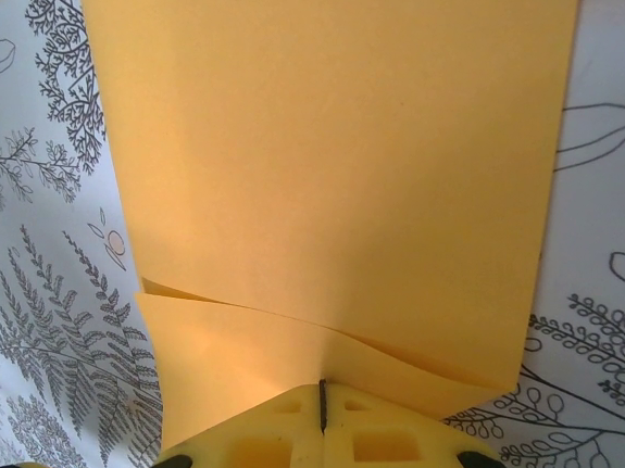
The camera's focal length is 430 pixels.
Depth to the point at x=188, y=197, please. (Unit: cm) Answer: Its depth is about 9.9 centimetres.
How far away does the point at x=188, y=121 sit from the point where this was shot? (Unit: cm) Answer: Roughly 9.3 centimetres.
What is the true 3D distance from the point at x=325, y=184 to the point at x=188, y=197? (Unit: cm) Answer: Estimated: 3.7 centimetres.
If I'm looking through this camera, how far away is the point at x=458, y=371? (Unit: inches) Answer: Close to 2.9 inches.
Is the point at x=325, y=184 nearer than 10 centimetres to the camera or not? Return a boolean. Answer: true
